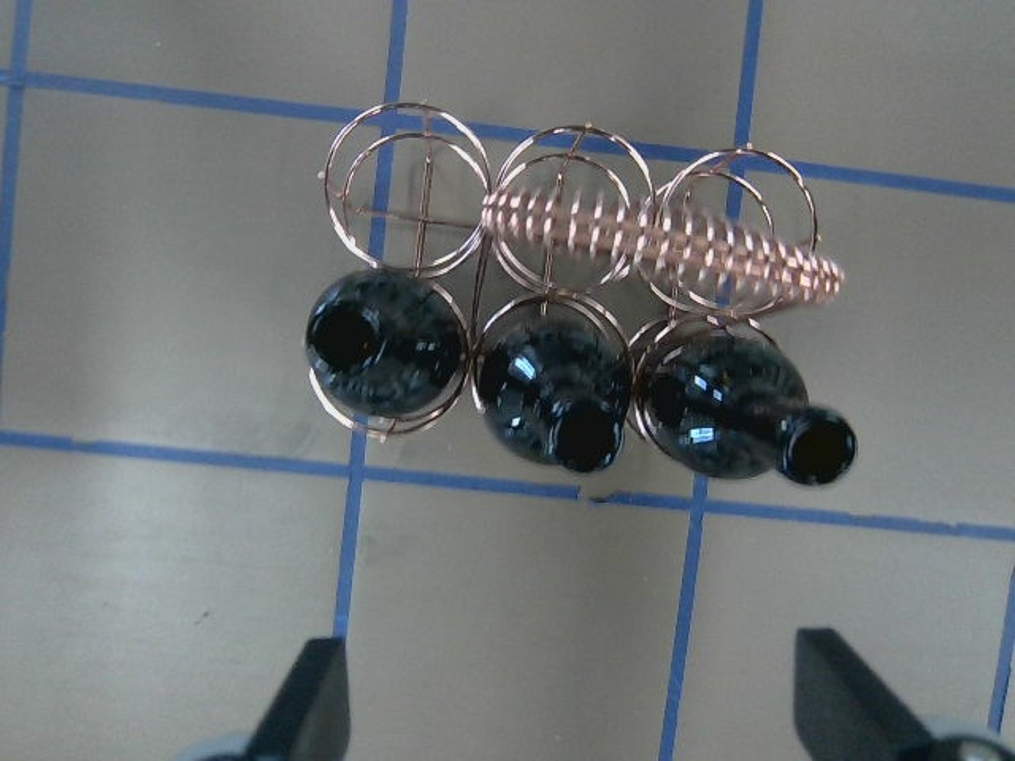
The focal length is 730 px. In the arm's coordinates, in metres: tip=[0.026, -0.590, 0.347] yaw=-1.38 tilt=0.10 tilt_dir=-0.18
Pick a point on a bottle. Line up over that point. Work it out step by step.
Bottle: pixel (386, 340)
Spot straight below the gripper: (513, 463)
Error right in the picture ≈ -0.049 m
Error up in the picture ≈ 0.073 m
Picture right, in the arm's axes = (cos(yaw), sin(yaw)) = (cos(-1.38), sin(-1.38)) = (0.190, -0.982)
Picture up, in the arm's axes = (-sin(yaw), cos(yaw)) = (0.982, 0.190)
Move = error right × picture right + error up × picture up = -0.049 × (0.190, -0.982) + 0.073 × (0.982, 0.190) = (0.062, 0.062) m
Target = tip + move = (0.026, -0.590) + (0.062, 0.062) = (0.088, -0.528) m
Distance to move = √(0.062² + 0.062²) = 0.088 m
Lined up before the move (within 0.02 m)? 0.088 ≥ 0.02, so no
